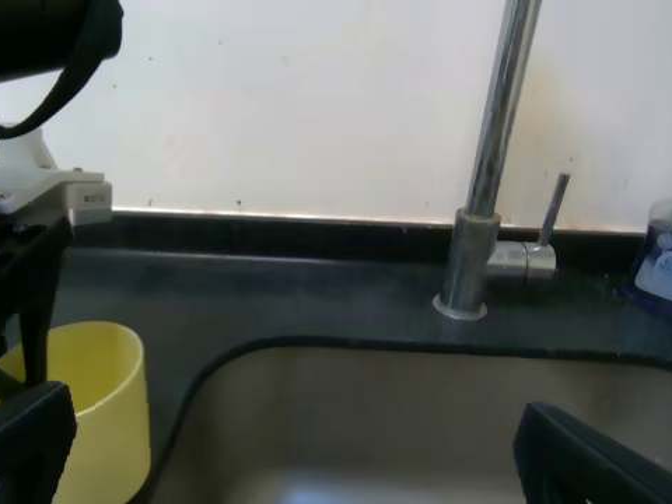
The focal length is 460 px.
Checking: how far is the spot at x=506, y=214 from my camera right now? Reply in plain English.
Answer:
About 20.2 in.
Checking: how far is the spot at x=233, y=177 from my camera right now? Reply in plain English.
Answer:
About 19.4 in.
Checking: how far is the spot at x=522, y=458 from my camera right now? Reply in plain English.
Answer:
About 3.9 in.
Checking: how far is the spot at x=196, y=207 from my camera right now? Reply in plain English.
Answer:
About 20.0 in.
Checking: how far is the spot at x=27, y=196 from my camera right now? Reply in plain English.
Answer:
About 7.7 in.
